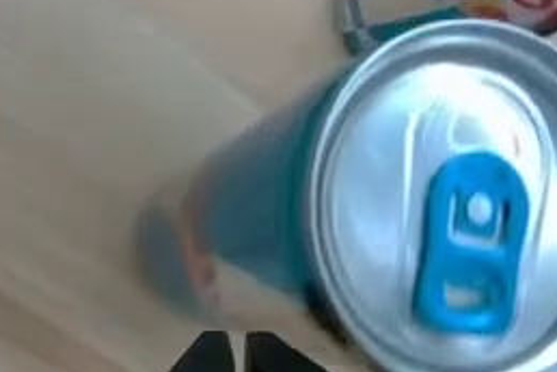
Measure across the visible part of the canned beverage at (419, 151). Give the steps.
Physical span ~ 4.8 cm
Endpoints: (354, 346), (464, 20)
Apparent span = sqrt((464 - 354)**2 + (346 - 20)**2) = 344 px
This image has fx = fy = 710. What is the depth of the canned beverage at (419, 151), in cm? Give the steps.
Depth = focal length * physical span / apparent span = 710 * 4.8 / 344 = 9.9 cm
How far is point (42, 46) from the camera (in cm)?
21.6
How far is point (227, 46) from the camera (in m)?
0.228
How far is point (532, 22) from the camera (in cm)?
17.3
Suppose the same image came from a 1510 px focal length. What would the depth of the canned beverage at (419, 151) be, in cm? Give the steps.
Depth = focal length * physical span / apparent span = 1510 * 4.8 / 344 = 21.1 cm
